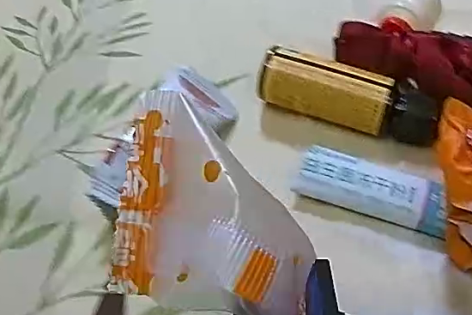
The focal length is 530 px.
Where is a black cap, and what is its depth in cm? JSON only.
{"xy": [412, 122], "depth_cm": 19.6}
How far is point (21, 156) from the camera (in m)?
0.194
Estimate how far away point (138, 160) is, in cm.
11.2
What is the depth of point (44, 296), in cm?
15.4
